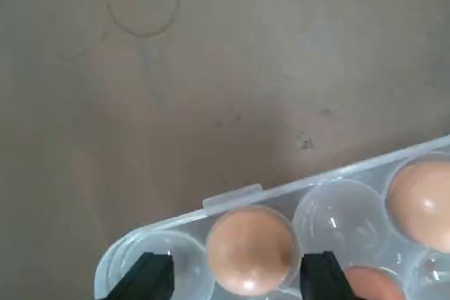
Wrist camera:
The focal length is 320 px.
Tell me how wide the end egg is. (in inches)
1.7 inches
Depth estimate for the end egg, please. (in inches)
5.7 inches
